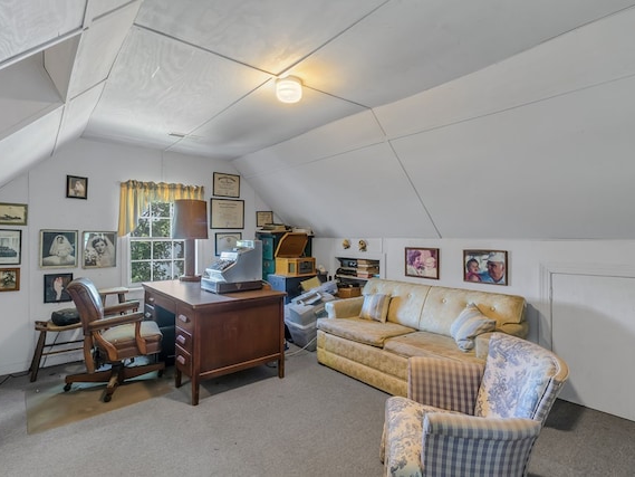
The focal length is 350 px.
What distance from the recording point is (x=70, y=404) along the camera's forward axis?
274 centimetres

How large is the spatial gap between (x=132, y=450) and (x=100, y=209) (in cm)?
275

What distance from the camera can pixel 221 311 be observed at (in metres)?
2.87

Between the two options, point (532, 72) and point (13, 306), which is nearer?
point (532, 72)

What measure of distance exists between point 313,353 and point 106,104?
3.21 meters

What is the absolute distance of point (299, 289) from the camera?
194 inches

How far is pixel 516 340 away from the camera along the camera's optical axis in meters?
1.93

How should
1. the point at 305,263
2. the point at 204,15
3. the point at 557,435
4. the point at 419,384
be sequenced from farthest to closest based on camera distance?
1. the point at 305,263
2. the point at 557,435
3. the point at 419,384
4. the point at 204,15

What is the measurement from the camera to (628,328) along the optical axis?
8.80ft

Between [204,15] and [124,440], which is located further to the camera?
[124,440]

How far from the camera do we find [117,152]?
403 cm

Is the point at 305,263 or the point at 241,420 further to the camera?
the point at 305,263

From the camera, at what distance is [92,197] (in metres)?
3.86

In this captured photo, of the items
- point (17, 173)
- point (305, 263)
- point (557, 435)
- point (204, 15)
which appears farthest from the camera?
point (305, 263)

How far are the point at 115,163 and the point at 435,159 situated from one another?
3.54 m

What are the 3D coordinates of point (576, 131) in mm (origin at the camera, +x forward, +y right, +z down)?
(2232, 1628, -675)

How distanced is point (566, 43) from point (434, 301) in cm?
238

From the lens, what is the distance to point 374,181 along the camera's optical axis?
3.65 m

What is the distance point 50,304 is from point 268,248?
2.66 metres

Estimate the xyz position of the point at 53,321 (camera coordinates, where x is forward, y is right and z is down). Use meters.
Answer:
(3.31, -2.58, 0.81)

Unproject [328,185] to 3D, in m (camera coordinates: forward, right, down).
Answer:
(4.15, 0.13, -0.63)

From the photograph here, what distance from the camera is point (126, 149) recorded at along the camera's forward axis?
4089 millimetres

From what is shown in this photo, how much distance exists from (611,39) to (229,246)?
14.2 feet
